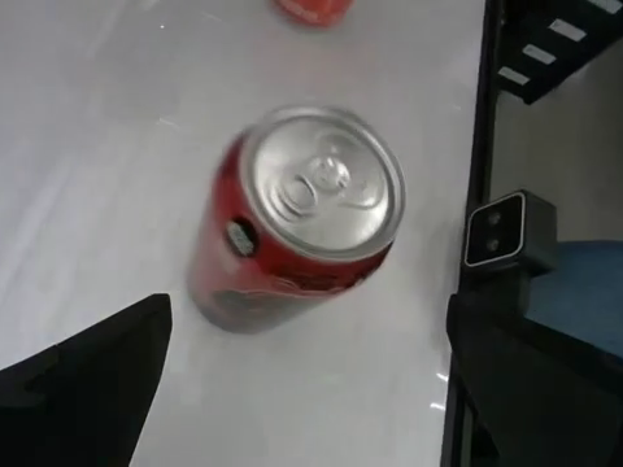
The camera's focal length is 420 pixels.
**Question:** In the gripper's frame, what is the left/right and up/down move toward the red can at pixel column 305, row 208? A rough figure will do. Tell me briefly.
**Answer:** You'd move 1 millimetre to the right and 22 millimetres up.

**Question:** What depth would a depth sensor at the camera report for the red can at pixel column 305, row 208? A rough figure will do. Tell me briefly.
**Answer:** The depth is 121 millimetres.

